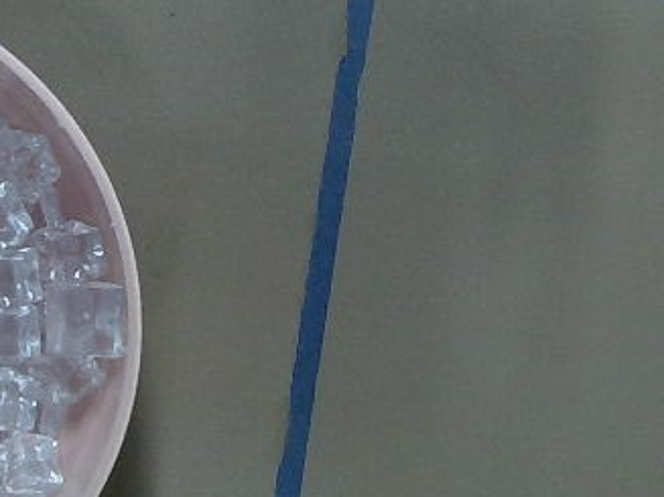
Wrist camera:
The point at (234, 193) has a depth from the camera of 36.6 cm.
Between the point at (303, 376) and the point at (443, 138), the distance is 10.8 cm.
Measured point to point, the point at (512, 368) and the point at (234, 193) are 12.9 cm apart.
The estimated depth of the point at (187, 118) from the camera is 36.5 cm.
The point at (443, 138) lies at roughly 37.1 cm from the camera.
The depth of the point at (512, 368) is 37.1 cm.
